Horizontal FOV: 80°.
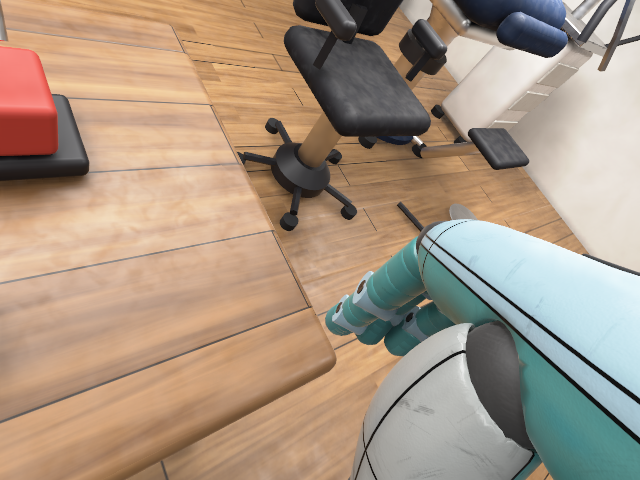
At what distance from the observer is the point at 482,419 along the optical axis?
0.249 ft

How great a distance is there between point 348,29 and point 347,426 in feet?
4.102

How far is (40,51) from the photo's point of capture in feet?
1.788

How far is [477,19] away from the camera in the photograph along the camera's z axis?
63.43 inches

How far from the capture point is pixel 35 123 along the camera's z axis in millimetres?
392

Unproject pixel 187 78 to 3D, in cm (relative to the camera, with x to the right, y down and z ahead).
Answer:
(-23.1, -28.1, 66.5)

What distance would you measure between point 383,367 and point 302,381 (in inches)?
42.67

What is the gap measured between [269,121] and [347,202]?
0.557 meters

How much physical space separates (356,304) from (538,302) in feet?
0.380

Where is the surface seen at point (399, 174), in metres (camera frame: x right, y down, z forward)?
(0.471, -0.388, 2.259)

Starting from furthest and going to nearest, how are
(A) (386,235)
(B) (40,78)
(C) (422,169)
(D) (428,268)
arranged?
1. (C) (422,169)
2. (A) (386,235)
3. (B) (40,78)
4. (D) (428,268)

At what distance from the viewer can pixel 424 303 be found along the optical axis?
1788 millimetres

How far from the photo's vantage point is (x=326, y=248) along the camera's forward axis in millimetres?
1668

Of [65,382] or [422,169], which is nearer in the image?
[65,382]

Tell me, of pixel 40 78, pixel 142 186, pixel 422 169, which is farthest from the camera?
pixel 422 169

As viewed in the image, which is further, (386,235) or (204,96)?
(386,235)

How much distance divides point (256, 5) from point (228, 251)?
250.3cm

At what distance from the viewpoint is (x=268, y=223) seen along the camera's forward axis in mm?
586

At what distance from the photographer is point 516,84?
2.464 metres

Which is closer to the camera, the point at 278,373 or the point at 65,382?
the point at 65,382

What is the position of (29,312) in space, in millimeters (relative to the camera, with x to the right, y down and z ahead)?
(-288, 72, 378)

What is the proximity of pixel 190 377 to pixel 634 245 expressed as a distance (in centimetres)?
337.6

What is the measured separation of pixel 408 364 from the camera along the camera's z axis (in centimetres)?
9.1
